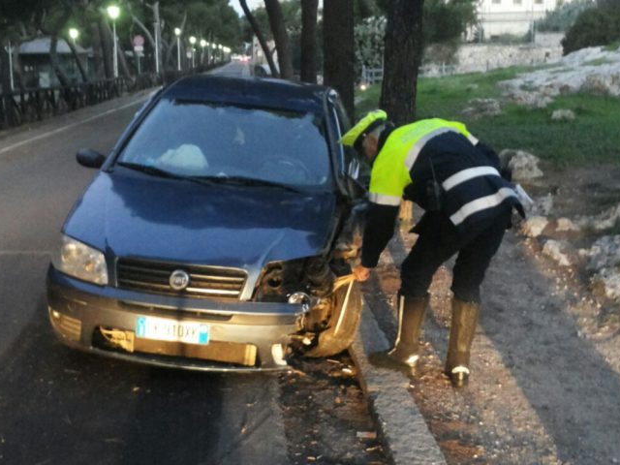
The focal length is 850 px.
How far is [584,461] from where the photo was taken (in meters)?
4.07

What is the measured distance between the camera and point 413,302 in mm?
5004

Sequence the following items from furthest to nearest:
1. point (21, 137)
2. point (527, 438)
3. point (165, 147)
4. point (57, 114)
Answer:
point (57, 114), point (21, 137), point (165, 147), point (527, 438)

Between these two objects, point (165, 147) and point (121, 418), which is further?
point (165, 147)

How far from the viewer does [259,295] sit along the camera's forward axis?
4.64 meters

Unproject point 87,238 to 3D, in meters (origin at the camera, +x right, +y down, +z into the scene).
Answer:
(-1.28, 0.04, 4.84)

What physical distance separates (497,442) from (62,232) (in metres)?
2.73

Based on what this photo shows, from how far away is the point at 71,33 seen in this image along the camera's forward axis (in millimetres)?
44346

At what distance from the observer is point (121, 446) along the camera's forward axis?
419 cm

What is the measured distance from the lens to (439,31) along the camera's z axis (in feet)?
179

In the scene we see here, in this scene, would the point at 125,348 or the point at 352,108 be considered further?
the point at 352,108

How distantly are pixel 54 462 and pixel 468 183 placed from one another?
2.55 meters

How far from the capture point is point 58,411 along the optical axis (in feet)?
14.9

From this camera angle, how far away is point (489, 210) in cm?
462

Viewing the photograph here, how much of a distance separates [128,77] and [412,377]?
43.6 metres

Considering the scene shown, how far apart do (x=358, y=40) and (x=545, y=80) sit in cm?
2024

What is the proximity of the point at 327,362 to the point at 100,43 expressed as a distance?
46.0 meters

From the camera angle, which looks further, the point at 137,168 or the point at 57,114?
the point at 57,114

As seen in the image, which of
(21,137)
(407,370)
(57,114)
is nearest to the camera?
(407,370)

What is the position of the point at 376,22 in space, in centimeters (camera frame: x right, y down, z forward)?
(344, -1089, 4418)

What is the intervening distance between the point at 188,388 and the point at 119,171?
5.51 feet

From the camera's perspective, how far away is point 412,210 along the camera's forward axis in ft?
32.5

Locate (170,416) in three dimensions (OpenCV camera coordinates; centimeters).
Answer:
(-75, 99, 457)
